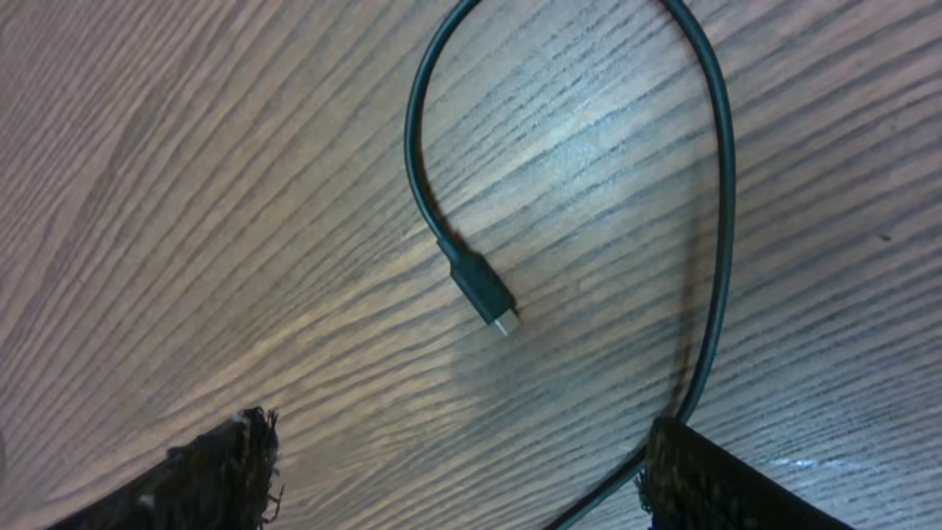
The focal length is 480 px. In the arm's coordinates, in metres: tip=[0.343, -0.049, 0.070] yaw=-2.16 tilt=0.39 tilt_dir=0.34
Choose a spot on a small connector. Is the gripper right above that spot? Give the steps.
Small connector: at (486, 292)
Spot straight below the gripper: (539, 319)
Gap right in the picture ≈ -0.019 m
Gap up in the picture ≈ 0.009 m
Picture right, in the arm's axes = (cos(yaw), sin(yaw)) = (cos(-2.16), sin(-2.16)) = (-0.556, -0.831)
Picture up, in the arm's axes = (-sin(yaw), cos(yaw)) = (0.831, -0.556)
Move = gap right × picture right + gap up × picture up = -0.019 × (-0.556, -0.831) + 0.009 × (0.831, -0.556) = (0.018, 0.011) m
New position = tip + move = (0.343, -0.049) + (0.018, 0.011) = (0.361, -0.038) m
Distance to move = √(0.018² + 0.011²) = 0.021 m
Lined up (within 0.02 m)? 0.021 ≥ 0.02, so no
